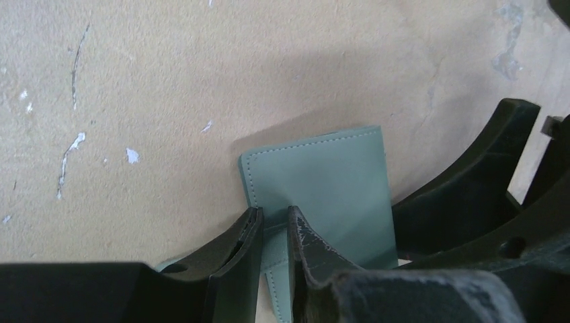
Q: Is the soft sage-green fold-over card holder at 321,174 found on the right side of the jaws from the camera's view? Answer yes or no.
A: Yes
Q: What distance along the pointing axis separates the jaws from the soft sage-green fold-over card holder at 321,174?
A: 1.6 centimeters
